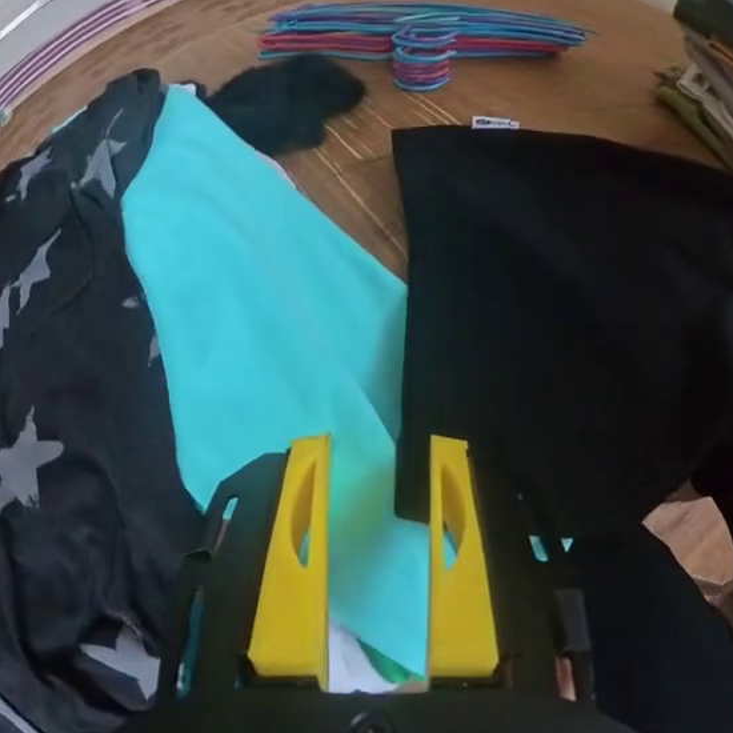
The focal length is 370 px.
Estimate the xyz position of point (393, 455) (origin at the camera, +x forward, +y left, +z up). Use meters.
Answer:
(0.201, -0.015, -0.048)

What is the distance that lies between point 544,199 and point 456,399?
220 mm

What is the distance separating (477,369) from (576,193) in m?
0.224

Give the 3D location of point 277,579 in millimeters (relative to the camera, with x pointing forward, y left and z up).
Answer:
(70, 20, -44)

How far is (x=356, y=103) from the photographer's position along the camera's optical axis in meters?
0.417

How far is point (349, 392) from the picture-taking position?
0.217m

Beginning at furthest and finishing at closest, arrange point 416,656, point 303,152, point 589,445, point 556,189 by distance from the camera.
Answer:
point 303,152
point 556,189
point 589,445
point 416,656

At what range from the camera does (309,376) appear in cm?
21.2

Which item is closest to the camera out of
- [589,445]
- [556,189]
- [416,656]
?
[416,656]

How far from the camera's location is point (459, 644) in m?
0.054

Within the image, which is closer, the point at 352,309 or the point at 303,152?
the point at 352,309

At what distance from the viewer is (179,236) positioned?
0.241m

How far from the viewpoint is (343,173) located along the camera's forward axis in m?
0.370

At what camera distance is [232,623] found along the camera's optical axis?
2.35 inches

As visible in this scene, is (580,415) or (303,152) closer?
(580,415)

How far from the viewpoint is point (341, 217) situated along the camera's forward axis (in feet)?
1.122

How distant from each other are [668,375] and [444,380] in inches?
6.75

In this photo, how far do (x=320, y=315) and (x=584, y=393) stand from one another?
18.4cm

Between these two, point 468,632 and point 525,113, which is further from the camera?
point 525,113

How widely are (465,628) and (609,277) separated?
30.3 centimetres

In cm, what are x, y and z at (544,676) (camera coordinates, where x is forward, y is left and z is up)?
(4.6, -3.1, -5.3)

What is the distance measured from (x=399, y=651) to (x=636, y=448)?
0.644 ft

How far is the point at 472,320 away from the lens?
0.853 ft
